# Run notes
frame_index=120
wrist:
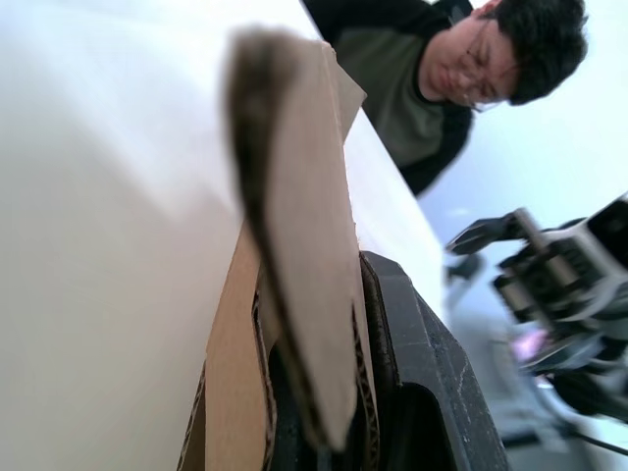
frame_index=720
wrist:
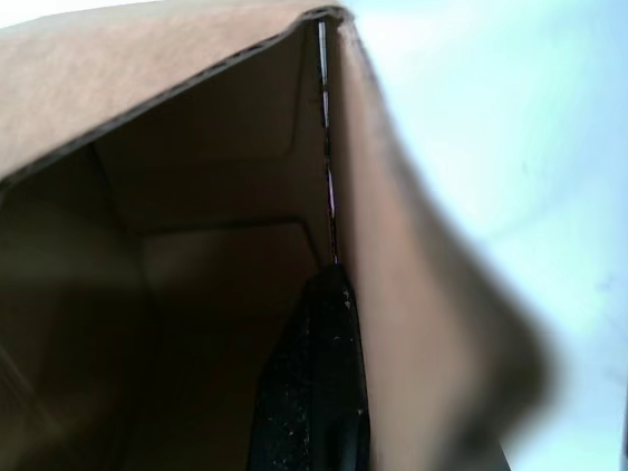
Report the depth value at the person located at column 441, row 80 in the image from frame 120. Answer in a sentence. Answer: The person located at column 441, row 80 in the image from frame 120 sits about 809 mm away.
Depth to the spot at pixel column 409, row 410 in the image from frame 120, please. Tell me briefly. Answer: 57 mm.
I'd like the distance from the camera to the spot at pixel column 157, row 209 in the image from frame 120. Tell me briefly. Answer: 159 mm from the camera.
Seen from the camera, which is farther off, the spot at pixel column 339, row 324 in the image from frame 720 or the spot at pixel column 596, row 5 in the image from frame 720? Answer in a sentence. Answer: The farther one is the spot at pixel column 596, row 5 in the image from frame 720.
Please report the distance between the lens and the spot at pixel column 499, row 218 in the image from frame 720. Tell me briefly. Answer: Looks like 215 mm.
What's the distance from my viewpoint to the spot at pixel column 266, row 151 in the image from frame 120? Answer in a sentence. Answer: The depth is 63 mm.
